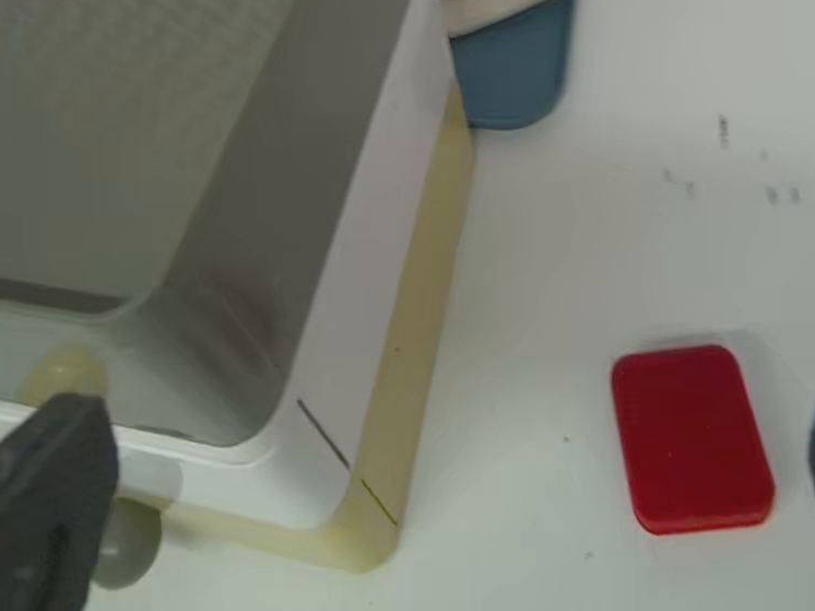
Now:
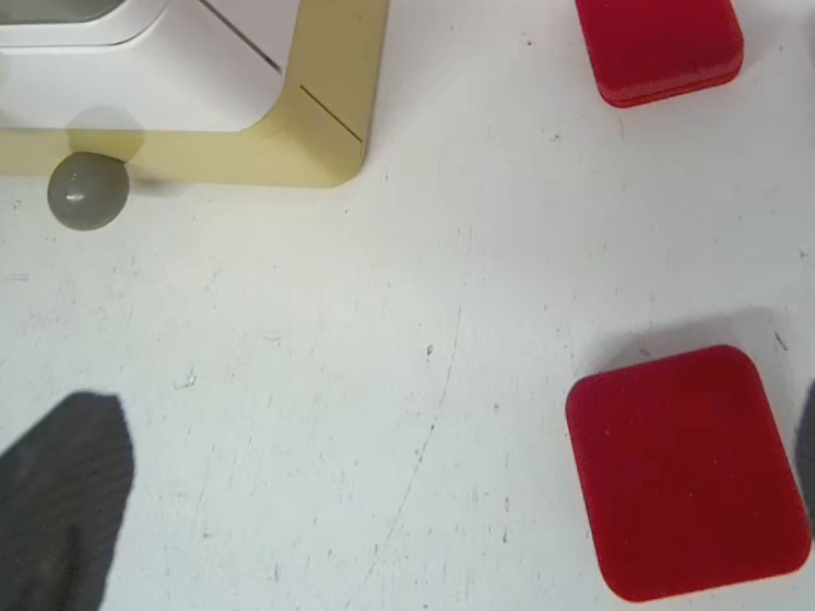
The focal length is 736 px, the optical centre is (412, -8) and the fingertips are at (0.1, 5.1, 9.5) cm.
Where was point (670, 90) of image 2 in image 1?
[703, 524]
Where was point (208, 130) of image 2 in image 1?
[273, 519]
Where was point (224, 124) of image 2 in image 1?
[298, 521]
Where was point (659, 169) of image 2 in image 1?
[689, 602]
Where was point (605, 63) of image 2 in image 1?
[642, 485]
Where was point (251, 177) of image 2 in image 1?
[287, 550]
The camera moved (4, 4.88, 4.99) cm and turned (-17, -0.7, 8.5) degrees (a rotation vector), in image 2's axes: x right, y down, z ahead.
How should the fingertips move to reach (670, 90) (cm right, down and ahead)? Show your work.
In image 1: (703, 524)
Lens distortion: small, but non-square pixels can throw off triangulation
Depth ≈ 26.4 cm
Right of the camera ≈ 9.2 cm
Down from the camera ≈ 3.2 cm
From the fingertips = (right, down, depth) - fingertips = (9.2, 3.2, 26.4) - (0.1, 5.1, 9.5) = (9.1, -1.9, 16.9) cm
Would closing now pinch that exact spot? no
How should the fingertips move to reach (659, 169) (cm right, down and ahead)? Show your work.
In image 1: (689, 602)
Lens distortion: small, but non-square pixels can throw off triangulation
Depth ≈ 26.5 cm
Right of the camera ≈ 8.8 cm
Down from the camera ≈ 5.9 cm
From the fingertips = (right, down, depth) - fingertips = (8.8, 5.9, 26.5) - (0.1, 5.1, 9.5) = (8.7, 0.8, 17.0) cm
Would closing now pinch that exact spot? no
